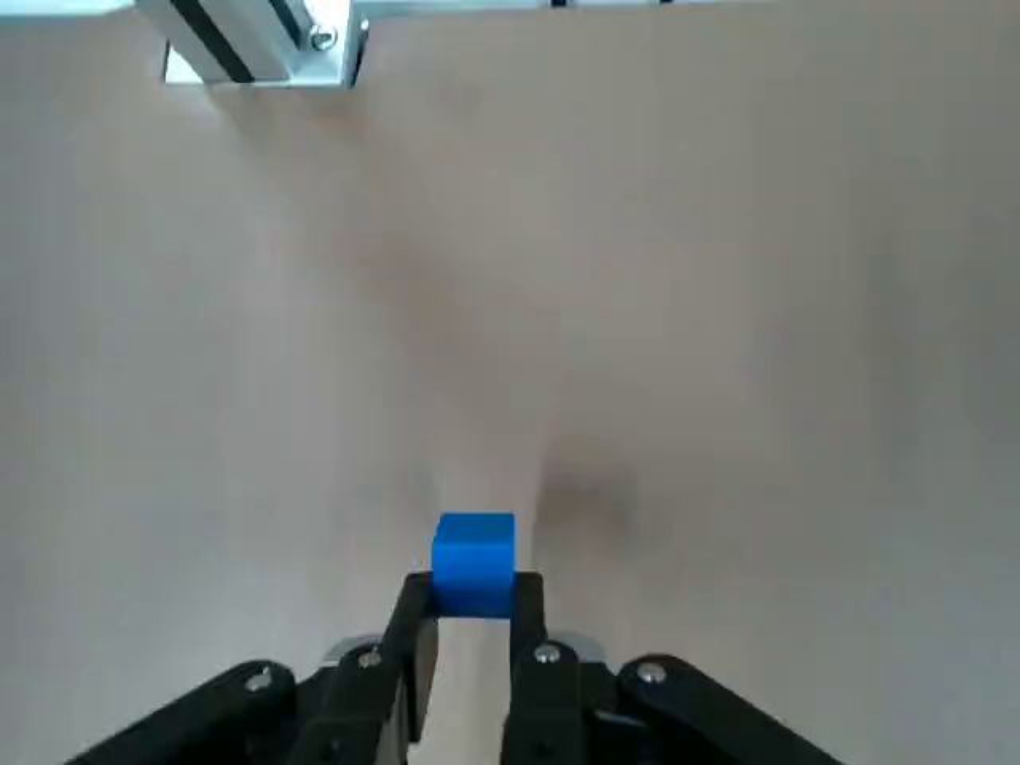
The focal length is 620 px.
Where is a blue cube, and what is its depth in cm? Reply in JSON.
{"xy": [472, 558], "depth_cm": 14.7}
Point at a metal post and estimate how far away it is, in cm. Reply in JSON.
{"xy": [254, 39], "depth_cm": 22.9}
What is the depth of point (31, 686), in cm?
20.9
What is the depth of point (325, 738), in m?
0.08
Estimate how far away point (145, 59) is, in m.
0.26
